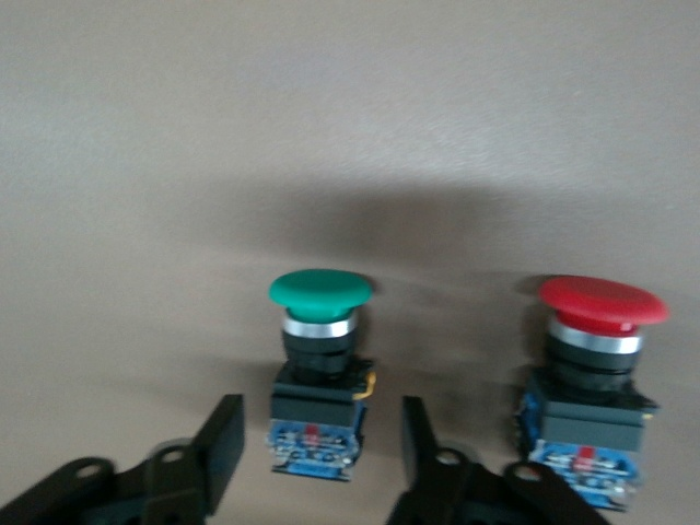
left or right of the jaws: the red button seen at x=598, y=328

right

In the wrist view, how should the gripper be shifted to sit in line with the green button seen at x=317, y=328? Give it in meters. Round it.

left by 0.00, then up by 0.04

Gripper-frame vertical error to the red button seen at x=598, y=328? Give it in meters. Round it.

up by 0.04

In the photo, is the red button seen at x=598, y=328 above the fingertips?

yes

